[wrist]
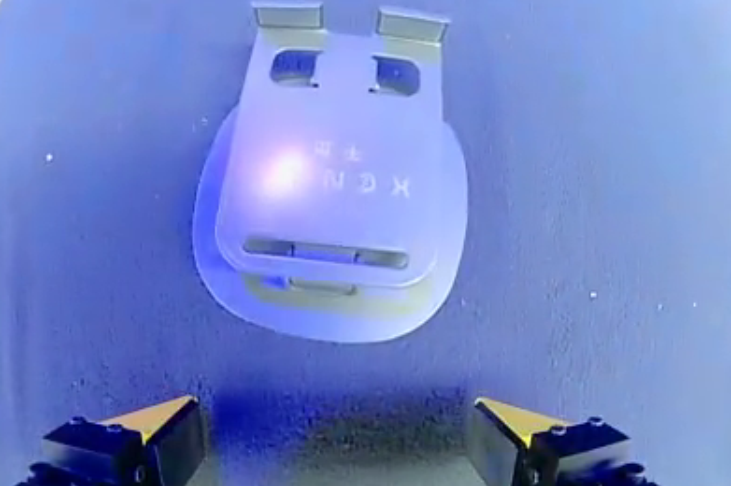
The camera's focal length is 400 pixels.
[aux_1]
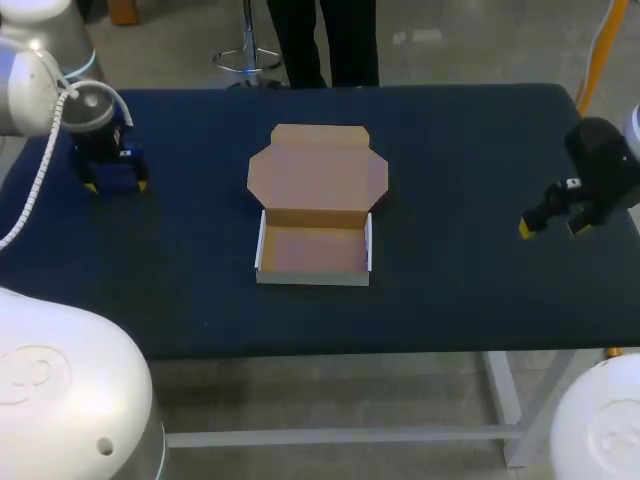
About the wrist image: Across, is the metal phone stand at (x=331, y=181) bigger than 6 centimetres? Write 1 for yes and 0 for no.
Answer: 1
